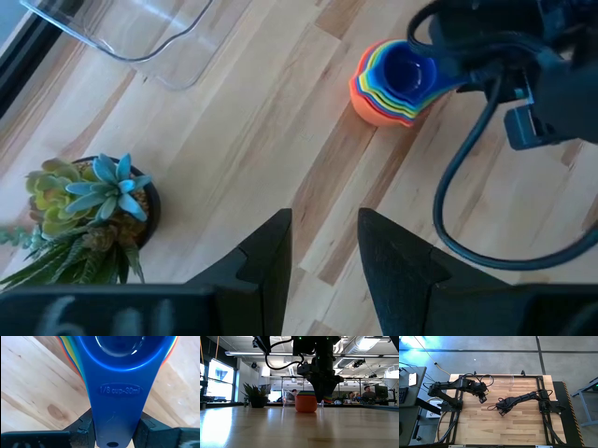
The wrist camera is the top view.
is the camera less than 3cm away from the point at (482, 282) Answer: no
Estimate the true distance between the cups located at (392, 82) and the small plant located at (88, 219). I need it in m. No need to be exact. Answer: The distance is about 0.29m.
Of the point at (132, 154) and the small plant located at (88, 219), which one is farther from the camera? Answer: Probably the point at (132, 154).
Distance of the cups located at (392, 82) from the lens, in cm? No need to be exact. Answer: It's roughly 29cm from the lens.
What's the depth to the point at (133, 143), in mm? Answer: Somewhere near 335mm.
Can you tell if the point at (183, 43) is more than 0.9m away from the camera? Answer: no
